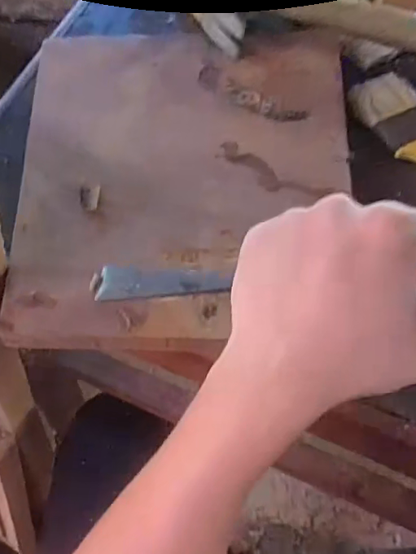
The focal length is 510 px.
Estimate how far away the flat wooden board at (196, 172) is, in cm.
34.9
